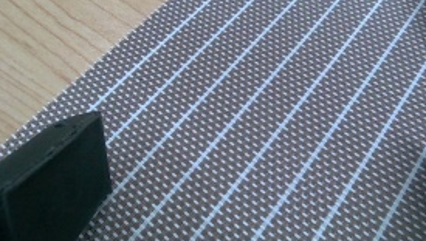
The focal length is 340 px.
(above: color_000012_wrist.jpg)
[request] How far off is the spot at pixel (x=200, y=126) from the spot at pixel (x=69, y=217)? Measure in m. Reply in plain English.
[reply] The distance separating the spot at pixel (x=69, y=217) and the spot at pixel (x=200, y=126) is roughly 0.045m.
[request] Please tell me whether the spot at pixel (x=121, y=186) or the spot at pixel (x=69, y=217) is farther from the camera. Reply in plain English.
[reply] Seen from the camera, of the spot at pixel (x=121, y=186) and the spot at pixel (x=69, y=217) the further one is the spot at pixel (x=121, y=186).
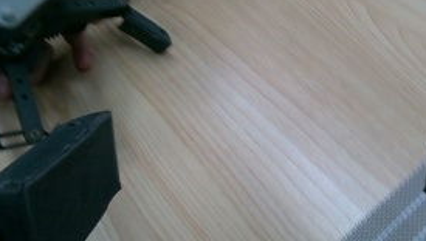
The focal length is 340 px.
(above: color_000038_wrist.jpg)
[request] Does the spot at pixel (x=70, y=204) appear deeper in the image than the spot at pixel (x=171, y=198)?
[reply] No
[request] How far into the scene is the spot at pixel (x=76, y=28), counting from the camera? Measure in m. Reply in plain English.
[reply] The camera sees the spot at pixel (x=76, y=28) at a depth of 0.271m.
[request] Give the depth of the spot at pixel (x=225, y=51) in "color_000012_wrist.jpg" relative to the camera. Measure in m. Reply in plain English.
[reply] The z-distance from the camera to the spot at pixel (x=225, y=51) in "color_000012_wrist.jpg" is 0.115m.
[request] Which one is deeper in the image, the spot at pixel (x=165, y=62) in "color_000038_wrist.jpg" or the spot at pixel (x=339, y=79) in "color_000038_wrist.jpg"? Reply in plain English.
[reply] Seen from the camera, of the spot at pixel (x=339, y=79) in "color_000038_wrist.jpg" and the spot at pixel (x=165, y=62) in "color_000038_wrist.jpg" the further one is the spot at pixel (x=165, y=62) in "color_000038_wrist.jpg".
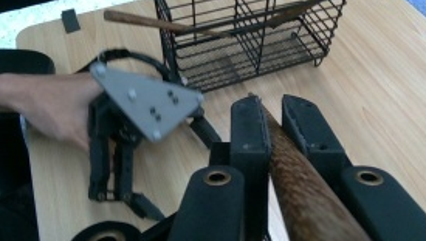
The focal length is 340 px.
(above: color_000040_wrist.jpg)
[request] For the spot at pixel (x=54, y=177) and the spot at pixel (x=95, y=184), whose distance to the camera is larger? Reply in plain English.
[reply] When the spot at pixel (x=54, y=177) and the spot at pixel (x=95, y=184) are compared by camera distance, the farther is the spot at pixel (x=54, y=177).
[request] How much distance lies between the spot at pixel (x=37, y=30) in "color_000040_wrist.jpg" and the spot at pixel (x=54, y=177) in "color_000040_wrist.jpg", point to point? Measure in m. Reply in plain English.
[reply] The estimated distance from the spot at pixel (x=54, y=177) in "color_000040_wrist.jpg" to the spot at pixel (x=37, y=30) in "color_000040_wrist.jpg" is 0.247m.
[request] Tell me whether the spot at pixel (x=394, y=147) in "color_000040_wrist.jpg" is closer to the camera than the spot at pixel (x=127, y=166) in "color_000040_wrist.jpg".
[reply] No
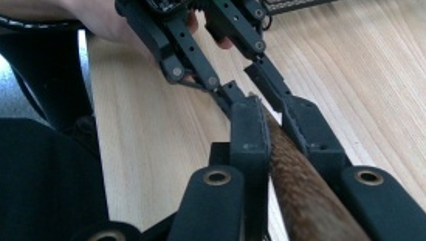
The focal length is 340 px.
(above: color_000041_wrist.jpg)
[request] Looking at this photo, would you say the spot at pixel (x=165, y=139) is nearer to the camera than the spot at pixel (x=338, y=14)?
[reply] Yes
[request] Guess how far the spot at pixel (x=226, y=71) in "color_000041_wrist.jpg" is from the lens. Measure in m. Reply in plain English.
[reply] Along the camera's viewing axis, the spot at pixel (x=226, y=71) in "color_000041_wrist.jpg" is 0.325m out.
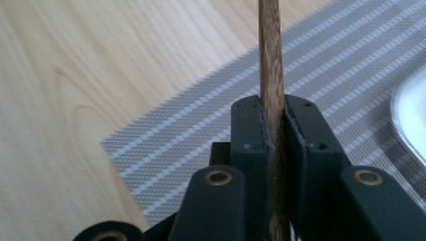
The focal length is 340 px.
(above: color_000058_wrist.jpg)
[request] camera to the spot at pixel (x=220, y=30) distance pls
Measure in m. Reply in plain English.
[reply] From where the picture was taken, the spot at pixel (x=220, y=30) is about 0.227m away.
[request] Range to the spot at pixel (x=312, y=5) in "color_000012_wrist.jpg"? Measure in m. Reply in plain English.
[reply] The spot at pixel (x=312, y=5) in "color_000012_wrist.jpg" appears at a camera distance of 0.120m.
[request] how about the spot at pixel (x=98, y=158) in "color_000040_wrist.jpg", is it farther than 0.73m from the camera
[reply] No
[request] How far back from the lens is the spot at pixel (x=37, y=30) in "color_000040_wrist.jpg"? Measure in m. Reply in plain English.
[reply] From the lens, the spot at pixel (x=37, y=30) in "color_000040_wrist.jpg" is about 0.508m away.
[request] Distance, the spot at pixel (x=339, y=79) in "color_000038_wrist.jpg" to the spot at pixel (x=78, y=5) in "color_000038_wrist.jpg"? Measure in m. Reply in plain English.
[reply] The distance of the spot at pixel (x=339, y=79) in "color_000038_wrist.jpg" from the spot at pixel (x=78, y=5) in "color_000038_wrist.jpg" is about 0.191m.
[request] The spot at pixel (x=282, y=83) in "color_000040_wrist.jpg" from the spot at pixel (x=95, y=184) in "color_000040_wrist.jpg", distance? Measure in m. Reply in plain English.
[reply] The spot at pixel (x=282, y=83) in "color_000040_wrist.jpg" and the spot at pixel (x=95, y=184) in "color_000040_wrist.jpg" sit about 0.260m from each other.
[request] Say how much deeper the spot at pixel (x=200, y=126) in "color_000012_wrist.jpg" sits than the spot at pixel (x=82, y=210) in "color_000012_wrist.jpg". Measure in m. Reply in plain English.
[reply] The spot at pixel (x=200, y=126) in "color_000012_wrist.jpg" is more remote from the camera than the spot at pixel (x=82, y=210) in "color_000012_wrist.jpg" by 0.028m.
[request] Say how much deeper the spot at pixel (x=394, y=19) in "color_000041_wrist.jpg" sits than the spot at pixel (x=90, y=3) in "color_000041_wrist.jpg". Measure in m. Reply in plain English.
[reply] Relative to the camera, the spot at pixel (x=394, y=19) in "color_000041_wrist.jpg" is deeper than the spot at pixel (x=90, y=3) in "color_000041_wrist.jpg" by 0.074m.
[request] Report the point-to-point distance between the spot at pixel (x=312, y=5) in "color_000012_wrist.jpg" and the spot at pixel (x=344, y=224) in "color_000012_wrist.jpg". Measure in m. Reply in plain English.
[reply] The straight-line distance between the spot at pixel (x=312, y=5) in "color_000012_wrist.jpg" and the spot at pixel (x=344, y=224) in "color_000012_wrist.jpg" is 0.078m.
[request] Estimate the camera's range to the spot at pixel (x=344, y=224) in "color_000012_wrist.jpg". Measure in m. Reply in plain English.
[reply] The depth of the spot at pixel (x=344, y=224) in "color_000012_wrist.jpg" is 0.088m.
